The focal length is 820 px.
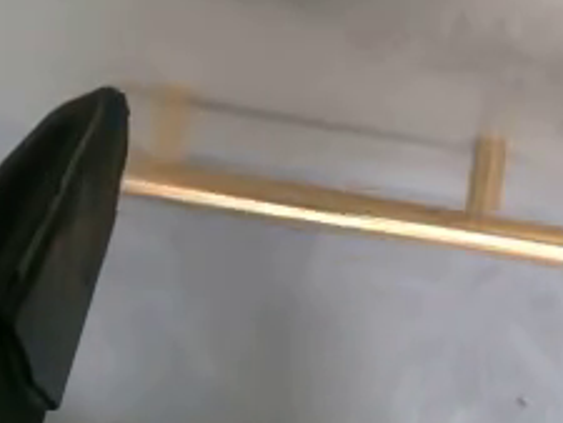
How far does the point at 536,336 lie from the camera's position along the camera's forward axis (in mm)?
675

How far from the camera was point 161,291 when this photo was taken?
67.4 cm

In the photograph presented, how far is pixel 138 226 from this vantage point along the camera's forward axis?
67.9 cm

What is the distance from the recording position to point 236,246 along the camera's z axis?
67.9 centimetres

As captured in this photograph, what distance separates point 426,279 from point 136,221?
240 millimetres

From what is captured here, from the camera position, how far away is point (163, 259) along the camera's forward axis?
2.220 ft

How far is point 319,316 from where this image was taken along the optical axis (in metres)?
0.67

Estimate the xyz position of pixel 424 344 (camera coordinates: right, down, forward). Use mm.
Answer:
(118, 108, 673)

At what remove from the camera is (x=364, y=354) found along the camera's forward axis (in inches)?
26.45

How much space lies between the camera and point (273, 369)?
67.0 centimetres

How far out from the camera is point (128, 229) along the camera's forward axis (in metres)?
0.68

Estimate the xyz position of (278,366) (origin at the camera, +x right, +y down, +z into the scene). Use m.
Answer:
(0.000, 0.122, 0.670)

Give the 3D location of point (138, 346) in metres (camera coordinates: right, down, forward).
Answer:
(-0.108, 0.104, 0.670)
